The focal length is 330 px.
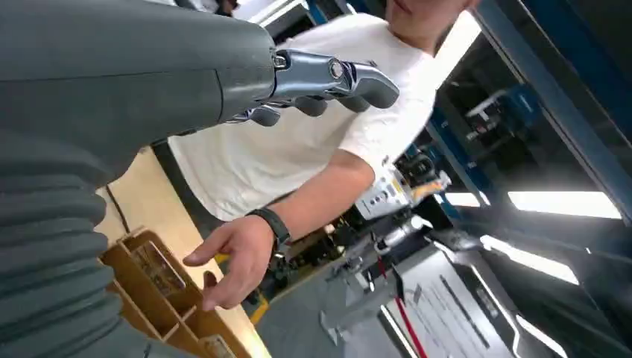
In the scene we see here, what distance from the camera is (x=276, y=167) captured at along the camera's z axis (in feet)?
2.536

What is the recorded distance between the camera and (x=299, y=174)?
30.73 inches

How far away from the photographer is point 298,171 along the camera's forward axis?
777 millimetres
